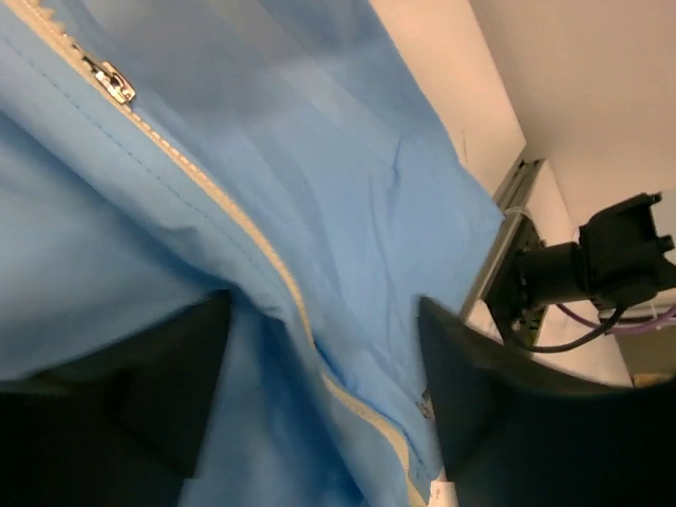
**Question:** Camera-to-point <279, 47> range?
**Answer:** 0.247 m

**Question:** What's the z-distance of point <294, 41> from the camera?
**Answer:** 0.256 m

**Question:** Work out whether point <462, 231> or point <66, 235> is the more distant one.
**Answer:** point <462, 231>

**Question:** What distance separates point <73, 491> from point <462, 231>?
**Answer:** 0.317 m

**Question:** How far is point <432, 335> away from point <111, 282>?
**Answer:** 0.110 m

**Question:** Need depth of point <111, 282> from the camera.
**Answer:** 0.144 m

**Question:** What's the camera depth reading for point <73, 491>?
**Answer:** 0.065 m

